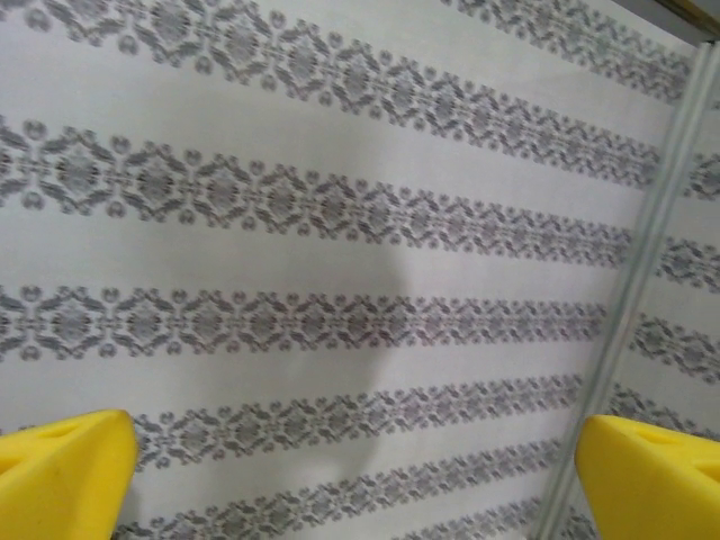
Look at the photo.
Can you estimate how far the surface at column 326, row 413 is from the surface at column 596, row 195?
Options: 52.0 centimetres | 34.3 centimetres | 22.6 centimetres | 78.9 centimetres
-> 52.0 centimetres
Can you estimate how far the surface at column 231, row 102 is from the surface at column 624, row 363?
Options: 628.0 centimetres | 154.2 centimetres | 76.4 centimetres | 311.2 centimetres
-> 76.4 centimetres
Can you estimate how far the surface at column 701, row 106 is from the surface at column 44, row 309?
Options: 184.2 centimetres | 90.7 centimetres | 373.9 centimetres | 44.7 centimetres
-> 90.7 centimetres
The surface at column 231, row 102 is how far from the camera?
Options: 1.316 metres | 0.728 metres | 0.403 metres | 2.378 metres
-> 0.403 metres
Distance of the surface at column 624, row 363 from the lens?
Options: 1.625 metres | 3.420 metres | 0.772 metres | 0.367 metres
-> 0.772 metres
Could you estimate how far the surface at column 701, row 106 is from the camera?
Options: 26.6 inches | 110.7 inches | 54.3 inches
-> 26.6 inches
